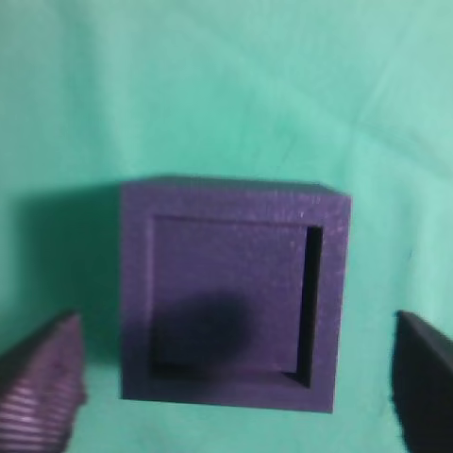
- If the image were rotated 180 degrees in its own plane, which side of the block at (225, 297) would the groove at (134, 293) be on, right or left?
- right
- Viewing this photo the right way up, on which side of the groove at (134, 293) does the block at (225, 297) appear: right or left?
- right
